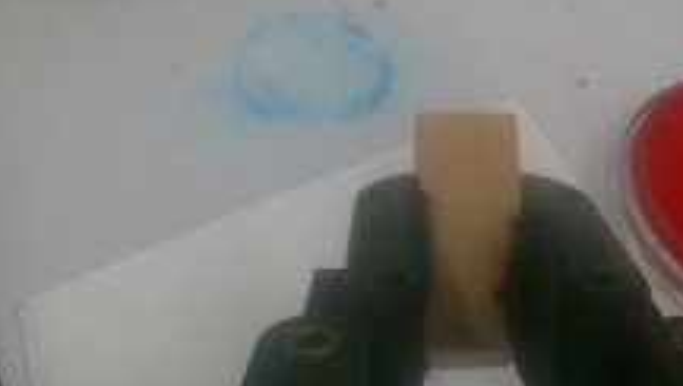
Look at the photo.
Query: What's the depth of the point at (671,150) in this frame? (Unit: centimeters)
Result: About 18.6 centimeters
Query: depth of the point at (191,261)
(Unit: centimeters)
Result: About 18.5 centimeters
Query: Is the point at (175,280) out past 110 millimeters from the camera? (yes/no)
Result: Yes
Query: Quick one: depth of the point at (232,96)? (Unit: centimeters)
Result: About 21.3 centimeters
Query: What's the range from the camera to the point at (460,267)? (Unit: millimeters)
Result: About 102 millimeters
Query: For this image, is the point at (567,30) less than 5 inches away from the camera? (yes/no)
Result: No
